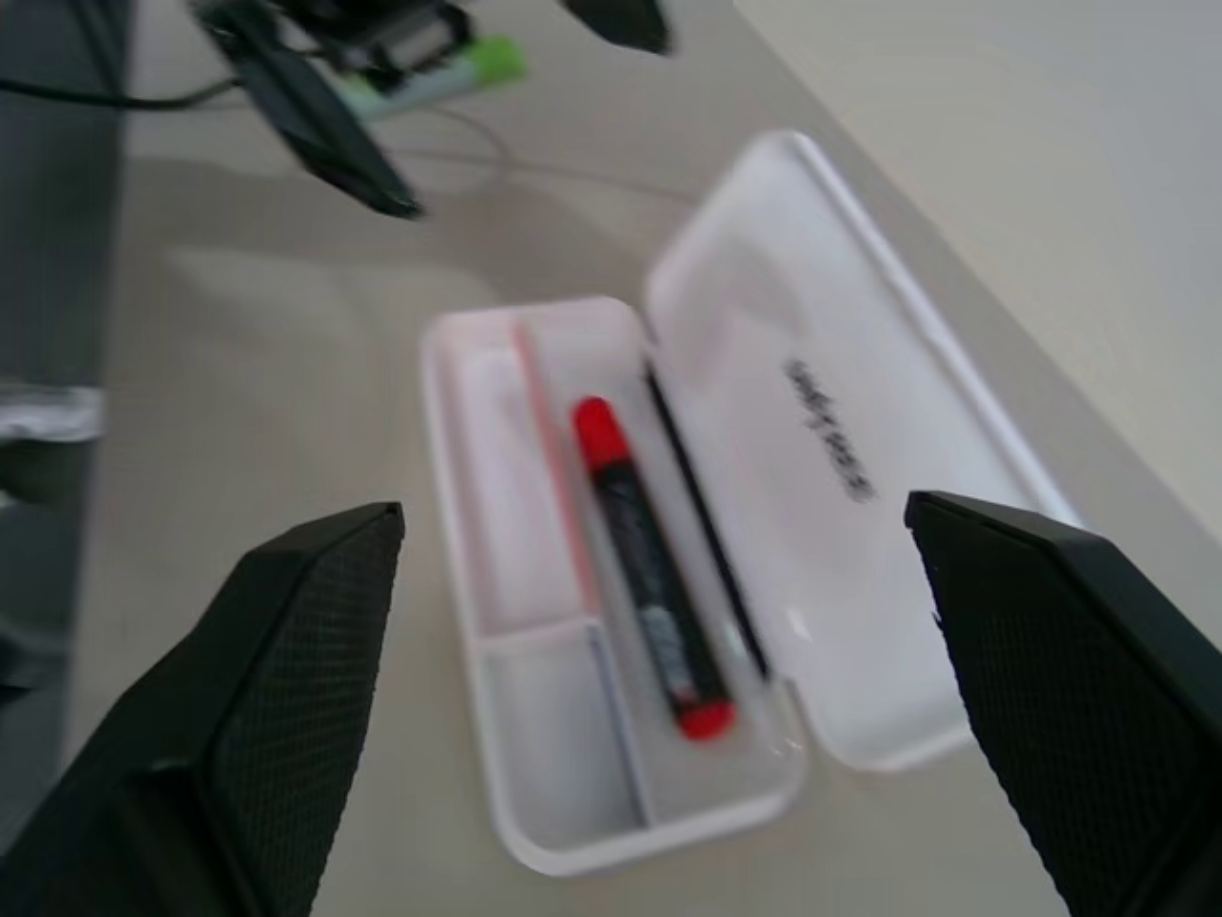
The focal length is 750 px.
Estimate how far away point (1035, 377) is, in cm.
32.8
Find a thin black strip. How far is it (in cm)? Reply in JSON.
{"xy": [652, 381], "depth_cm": 28.9}
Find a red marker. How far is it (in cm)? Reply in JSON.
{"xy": [701, 705], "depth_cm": 21.0}
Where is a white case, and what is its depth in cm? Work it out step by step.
Pixel: (825, 396)
Opposite edges: (467, 662), (976, 376)
Apparent span = sqrt((976 - 467)**2 + (662 - 376)**2) = 584 px
Physical span ~ 16.3 cm
Depth = focal length * physical span / apparent span = 750 * 16.3 / 584 = 20.9 cm
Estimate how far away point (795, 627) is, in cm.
22.4
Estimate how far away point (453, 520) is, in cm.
24.8
